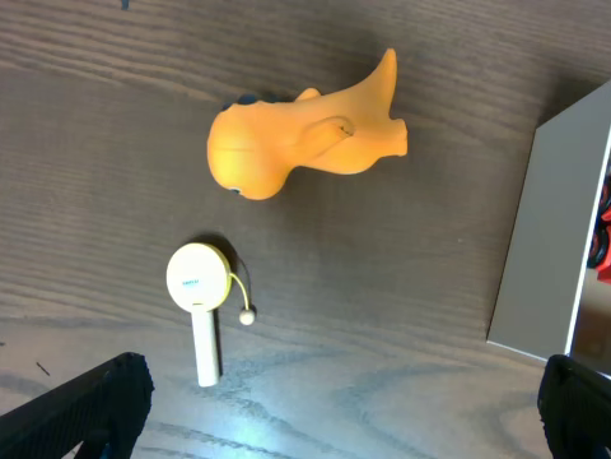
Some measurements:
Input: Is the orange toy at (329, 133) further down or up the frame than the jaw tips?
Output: Up
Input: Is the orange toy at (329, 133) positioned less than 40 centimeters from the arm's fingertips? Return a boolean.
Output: True
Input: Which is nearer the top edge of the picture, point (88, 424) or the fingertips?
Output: The fingertips
